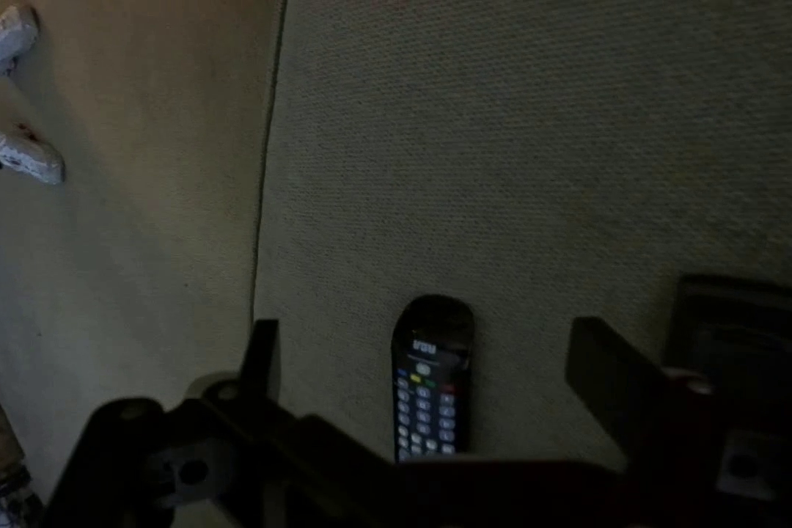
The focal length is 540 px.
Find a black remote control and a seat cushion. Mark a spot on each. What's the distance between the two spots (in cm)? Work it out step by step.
Black remote control: at (425, 400), depth ≈ 31.2 cm
Seat cushion: at (500, 182), depth ≈ 28.0 cm
Gap across the image ≈ 12.5 cm
Depth gap = 31.2 - 28.0 = 3.2 cm
Total distance = sqrt(gap across the image^2 + depth gap^2) = sqrt(12.5^2 + 3.2^2) = 12.9 cm
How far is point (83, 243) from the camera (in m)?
1.591
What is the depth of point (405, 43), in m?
0.291
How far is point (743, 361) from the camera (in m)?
0.218
